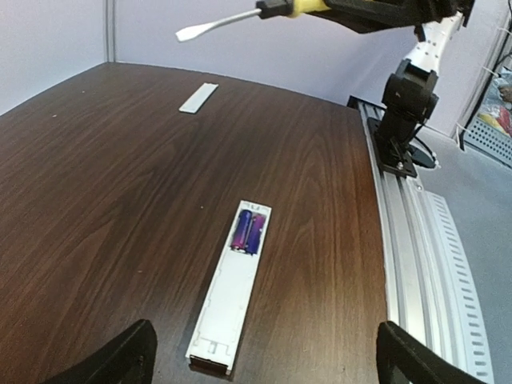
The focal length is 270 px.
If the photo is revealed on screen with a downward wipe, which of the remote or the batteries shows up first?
the batteries
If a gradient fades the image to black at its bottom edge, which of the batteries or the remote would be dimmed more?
the remote
